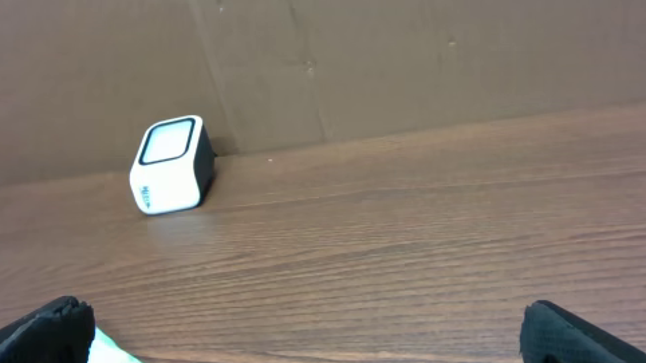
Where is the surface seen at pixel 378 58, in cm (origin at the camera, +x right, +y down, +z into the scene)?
(7.5, -16.8, 58.7)

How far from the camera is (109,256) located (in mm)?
508

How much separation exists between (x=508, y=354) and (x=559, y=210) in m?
0.171

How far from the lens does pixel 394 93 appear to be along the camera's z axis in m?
0.607

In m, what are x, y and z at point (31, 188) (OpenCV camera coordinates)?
(-0.540, 0.012, 0.790)

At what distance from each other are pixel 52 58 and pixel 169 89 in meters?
0.209

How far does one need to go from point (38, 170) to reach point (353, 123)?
0.636m

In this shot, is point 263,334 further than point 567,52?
No

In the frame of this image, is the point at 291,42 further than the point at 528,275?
Yes

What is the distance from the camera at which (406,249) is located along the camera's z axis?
0.401 metres

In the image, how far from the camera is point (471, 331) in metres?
0.309

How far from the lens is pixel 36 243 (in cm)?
58.6

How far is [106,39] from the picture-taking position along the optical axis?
65.2cm

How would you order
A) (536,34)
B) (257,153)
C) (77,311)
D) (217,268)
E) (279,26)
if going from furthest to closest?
(257,153) → (279,26) → (536,34) → (217,268) → (77,311)

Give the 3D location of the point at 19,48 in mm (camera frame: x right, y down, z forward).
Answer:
(-504, -220, 696)

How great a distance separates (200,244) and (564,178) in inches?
15.38

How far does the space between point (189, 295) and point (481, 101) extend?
1.456 ft

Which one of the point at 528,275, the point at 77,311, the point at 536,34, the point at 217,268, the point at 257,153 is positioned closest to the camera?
the point at 77,311

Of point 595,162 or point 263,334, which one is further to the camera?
point 595,162

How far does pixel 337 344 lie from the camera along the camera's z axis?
0.324 metres

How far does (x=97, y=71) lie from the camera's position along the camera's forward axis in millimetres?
684

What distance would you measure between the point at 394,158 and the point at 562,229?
22.9cm

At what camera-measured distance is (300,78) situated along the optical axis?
622 mm
